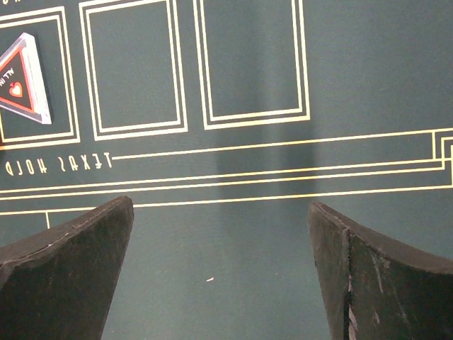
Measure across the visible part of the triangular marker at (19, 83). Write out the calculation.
True size ≈ 5.8 cm
Opposite edges: (9, 109), (35, 43)
Size in pixels = sqrt((35 - 9)^2 + (109 - 43)^2) = 71 px
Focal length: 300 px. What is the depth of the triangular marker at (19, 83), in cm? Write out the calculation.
Depth = focal length * true size / size in pixels = 300 * 5.8 / 71 = 24.5 cm
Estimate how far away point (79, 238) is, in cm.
9.8
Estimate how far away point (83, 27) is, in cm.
23.8
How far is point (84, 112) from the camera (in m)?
0.24
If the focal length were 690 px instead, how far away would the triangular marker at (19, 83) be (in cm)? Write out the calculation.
Depth = focal length * true size / size in pixels = 690 * 5.8 / 71 = 56.4 cm
